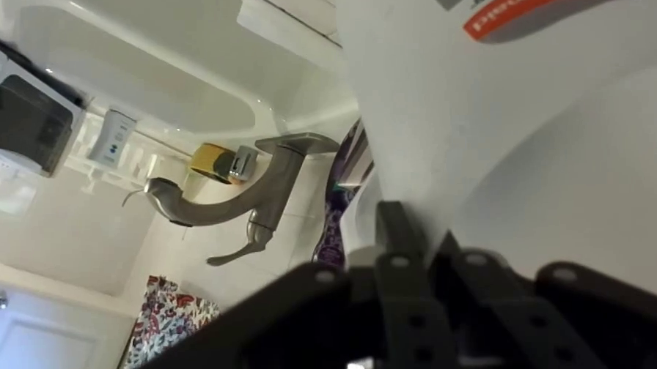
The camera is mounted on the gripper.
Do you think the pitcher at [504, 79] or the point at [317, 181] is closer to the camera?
The pitcher at [504, 79].

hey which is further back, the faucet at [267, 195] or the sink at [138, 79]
The sink, it's more distant.

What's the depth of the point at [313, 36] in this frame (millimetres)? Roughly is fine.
491 millimetres from the camera.

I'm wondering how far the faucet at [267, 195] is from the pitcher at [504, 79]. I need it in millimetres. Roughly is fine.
753 millimetres or so.

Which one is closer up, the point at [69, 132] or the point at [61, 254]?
That's the point at [69, 132].

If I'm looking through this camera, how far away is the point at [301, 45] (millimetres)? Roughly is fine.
Approximately 502 millimetres.

